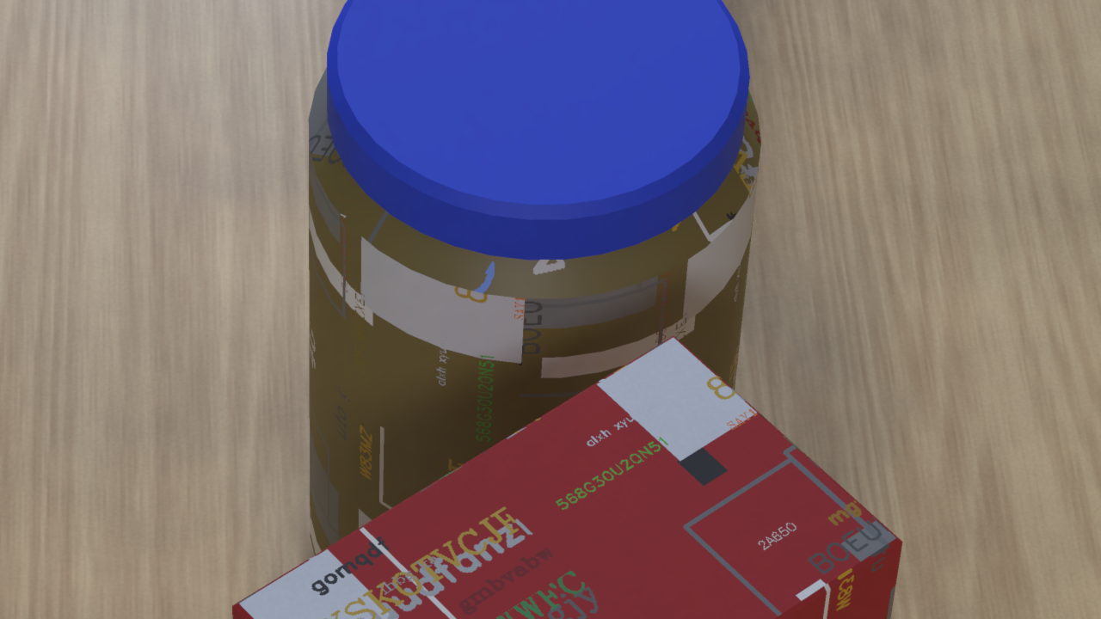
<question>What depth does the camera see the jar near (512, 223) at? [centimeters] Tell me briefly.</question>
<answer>It's about 80.9cm away.</answer>
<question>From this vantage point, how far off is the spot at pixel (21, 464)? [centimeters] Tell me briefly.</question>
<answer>Depth: 95.0cm.</answer>
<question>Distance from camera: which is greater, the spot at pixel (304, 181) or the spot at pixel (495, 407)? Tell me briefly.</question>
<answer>It's the spot at pixel (304, 181).</answer>
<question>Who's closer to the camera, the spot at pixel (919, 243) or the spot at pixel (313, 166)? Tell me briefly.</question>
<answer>The spot at pixel (313, 166).</answer>
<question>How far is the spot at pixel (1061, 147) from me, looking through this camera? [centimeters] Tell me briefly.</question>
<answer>Its depth is about 102.7cm.</answer>
